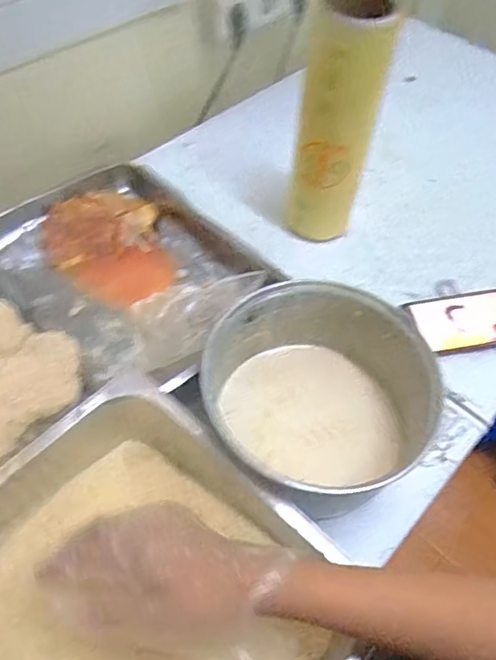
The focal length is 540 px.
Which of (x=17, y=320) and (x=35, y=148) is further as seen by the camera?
(x=35, y=148)

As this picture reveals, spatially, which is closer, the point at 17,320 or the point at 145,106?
the point at 17,320

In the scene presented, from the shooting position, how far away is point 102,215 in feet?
2.441

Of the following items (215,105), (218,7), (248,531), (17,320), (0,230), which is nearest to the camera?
(248,531)

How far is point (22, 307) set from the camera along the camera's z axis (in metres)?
0.633

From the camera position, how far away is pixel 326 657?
0.430 metres

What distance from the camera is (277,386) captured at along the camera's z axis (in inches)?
24.44

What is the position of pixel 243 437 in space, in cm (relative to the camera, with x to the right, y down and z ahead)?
(-0.5, 11.7, 58.5)

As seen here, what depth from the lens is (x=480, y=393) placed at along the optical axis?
659mm

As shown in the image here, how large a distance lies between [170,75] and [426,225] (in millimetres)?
519

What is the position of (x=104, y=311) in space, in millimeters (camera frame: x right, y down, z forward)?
(-182, -24, 685)

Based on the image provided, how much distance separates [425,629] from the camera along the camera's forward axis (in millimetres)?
383

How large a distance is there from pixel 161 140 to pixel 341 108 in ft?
1.537

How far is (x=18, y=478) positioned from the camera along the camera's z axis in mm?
490

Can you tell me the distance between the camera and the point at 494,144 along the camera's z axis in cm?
94.5

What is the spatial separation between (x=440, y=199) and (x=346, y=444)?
473mm

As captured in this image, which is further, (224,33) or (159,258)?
(224,33)

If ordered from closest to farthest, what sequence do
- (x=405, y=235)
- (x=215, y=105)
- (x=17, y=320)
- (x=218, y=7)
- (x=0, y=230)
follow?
(x=17, y=320) < (x=0, y=230) < (x=405, y=235) < (x=218, y=7) < (x=215, y=105)

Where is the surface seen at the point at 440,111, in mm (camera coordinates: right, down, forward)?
(374, -426, 1046)

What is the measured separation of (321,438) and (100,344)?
0.926 ft

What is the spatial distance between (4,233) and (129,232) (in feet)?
0.557

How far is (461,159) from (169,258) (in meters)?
0.549

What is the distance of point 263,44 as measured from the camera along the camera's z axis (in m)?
0.965
